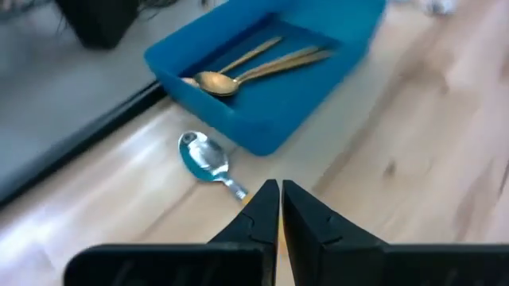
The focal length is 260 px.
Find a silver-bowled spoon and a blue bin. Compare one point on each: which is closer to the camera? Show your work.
Silver-bowled spoon: at (202, 153), depth ≈ 27.1 cm
Blue bin: at (319, 18), depth ≈ 38.5 cm
Comparison: 27.1 < 38.5
Closer: silver-bowled spoon
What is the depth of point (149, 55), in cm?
30.1
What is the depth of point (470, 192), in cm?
22.8
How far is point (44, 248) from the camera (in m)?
0.233
